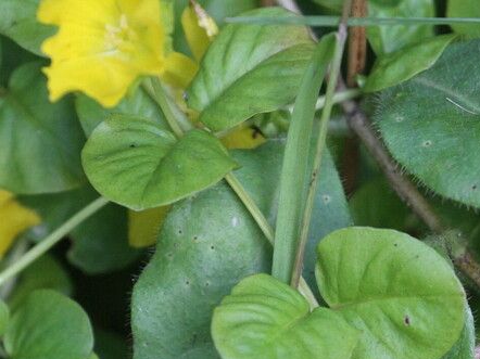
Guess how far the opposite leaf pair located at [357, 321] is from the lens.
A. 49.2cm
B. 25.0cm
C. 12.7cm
B
